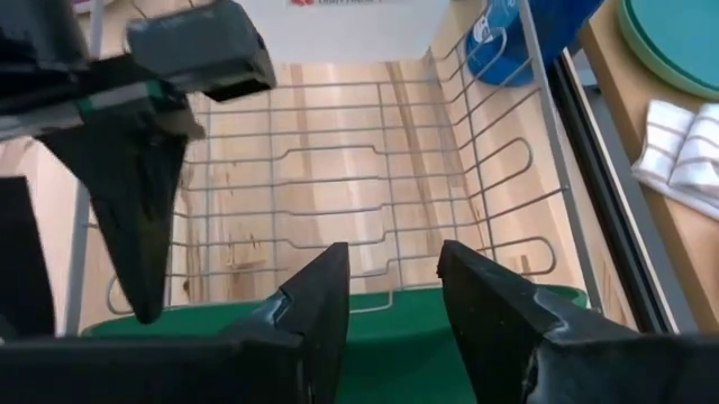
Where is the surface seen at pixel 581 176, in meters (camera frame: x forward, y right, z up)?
(0.420, 0.258, 0.027)

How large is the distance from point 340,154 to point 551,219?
0.791ft

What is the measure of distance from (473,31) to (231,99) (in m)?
0.37

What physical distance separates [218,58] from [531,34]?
1.100ft

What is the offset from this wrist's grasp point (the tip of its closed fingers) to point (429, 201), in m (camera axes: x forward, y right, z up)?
(0.280, 0.066, 0.017)

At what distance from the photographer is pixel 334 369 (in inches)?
3.18

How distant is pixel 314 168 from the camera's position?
388 mm

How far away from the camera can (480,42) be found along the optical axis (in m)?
0.41

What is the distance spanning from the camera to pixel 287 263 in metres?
0.36

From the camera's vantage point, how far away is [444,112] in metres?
0.42

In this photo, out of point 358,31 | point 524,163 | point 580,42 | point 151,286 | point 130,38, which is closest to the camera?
point 130,38

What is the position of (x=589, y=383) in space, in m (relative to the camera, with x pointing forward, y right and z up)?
(0.047, 0.030, -0.024)

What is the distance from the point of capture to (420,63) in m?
0.44

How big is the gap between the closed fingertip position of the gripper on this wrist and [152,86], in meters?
0.10

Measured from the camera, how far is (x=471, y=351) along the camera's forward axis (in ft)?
0.28

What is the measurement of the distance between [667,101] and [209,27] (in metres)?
0.58

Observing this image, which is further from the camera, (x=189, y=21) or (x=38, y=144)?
(x=38, y=144)

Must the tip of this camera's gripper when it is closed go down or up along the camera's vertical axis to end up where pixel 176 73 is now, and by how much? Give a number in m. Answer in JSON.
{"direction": "up", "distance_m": 0.056}

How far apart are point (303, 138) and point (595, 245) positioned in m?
0.34

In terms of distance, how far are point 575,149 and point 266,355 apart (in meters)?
0.48

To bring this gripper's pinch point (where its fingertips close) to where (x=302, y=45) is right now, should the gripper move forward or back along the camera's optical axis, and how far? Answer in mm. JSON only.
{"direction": "forward", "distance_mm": 200}

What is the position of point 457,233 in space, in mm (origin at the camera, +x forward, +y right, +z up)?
(383, 105, -36)

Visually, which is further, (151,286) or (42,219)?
(42,219)

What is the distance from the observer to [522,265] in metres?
0.38

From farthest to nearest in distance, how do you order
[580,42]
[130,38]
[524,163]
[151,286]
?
[580,42]
[524,163]
[151,286]
[130,38]

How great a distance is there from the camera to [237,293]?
1.129ft
